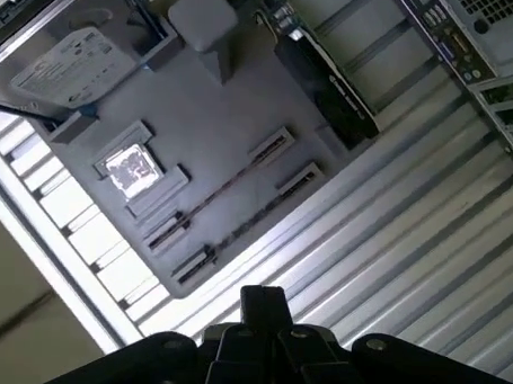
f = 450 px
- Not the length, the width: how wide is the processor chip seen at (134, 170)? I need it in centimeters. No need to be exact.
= 4
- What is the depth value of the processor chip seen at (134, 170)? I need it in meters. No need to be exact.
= 0.35
